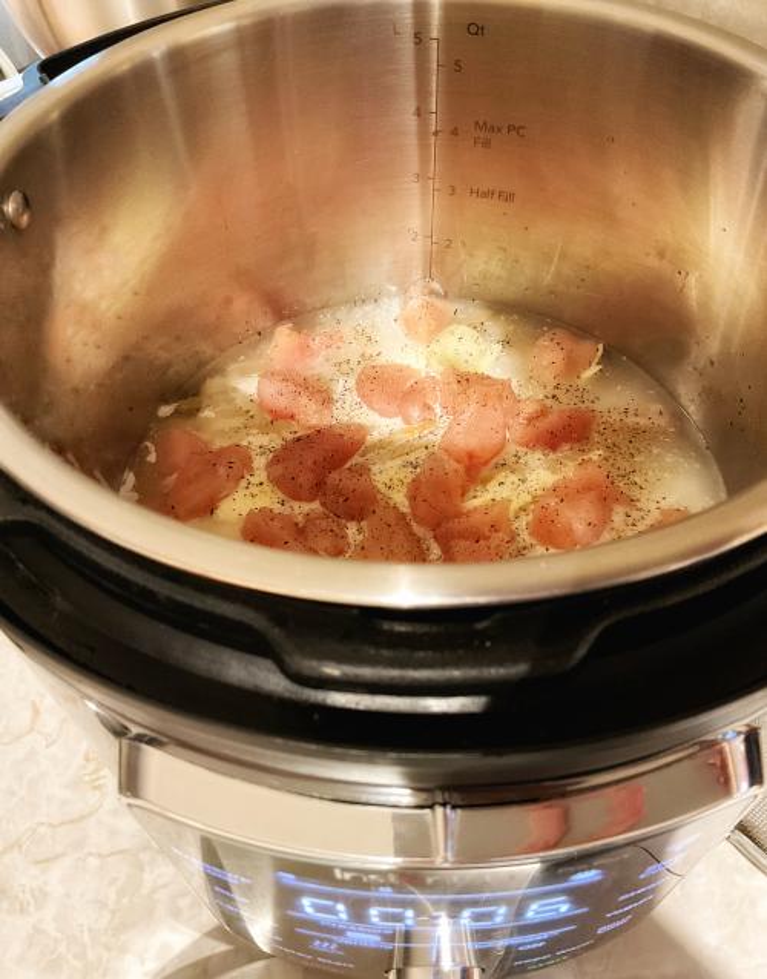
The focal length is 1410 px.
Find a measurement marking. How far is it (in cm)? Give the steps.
Position in the image: (433, 166)
Edges: (430, 276), (436, 37)
Size in pixels = √((436 - 430)² + (276 - 37)²) = 239 px
Actual size ≈ 8.8 cm
Distance from the camera = focal length × actual size / size in pixels = 1410 × 8.8 / 239 = 51.9 cm
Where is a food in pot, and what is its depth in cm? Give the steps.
Position in the image: (424, 441)
Edges: (148, 436), (704, 445)
Size in pixels = √((704 - 148)² + (445 - 436)²) = 556 px
Actual size ≈ 20.2 cm
Distance from the camera = focal length × actual size / size in pixels = 1410 × 20.2 / 556 = 51.2 cm
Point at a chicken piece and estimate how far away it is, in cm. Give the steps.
Position in the image: (190, 474)
Edges: (137, 485), (252, 461)
Size in pixels = √((252 - 137)² + (485 - 461)²) = 117 px
Actual size ≈ 4.2 cm
Distance from the camera = focal length × actual size / size in pixels = 1410 × 4.2 / 117 = 50.6 cm
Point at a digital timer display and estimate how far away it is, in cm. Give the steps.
Position in the image: (431, 906)
Edges: (290, 912), (588, 909)
Size in pixels = √((588 - 290)² + (912 - 909)²) = 298 px
Actual size ≈ 8.1 cm
Distance from the camera = focal length × actual size / size in pixels = 1410 × 8.1 / 298 = 38.3 cm
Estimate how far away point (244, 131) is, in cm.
49.3
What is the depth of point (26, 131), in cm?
42.5
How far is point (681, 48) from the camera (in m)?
0.454
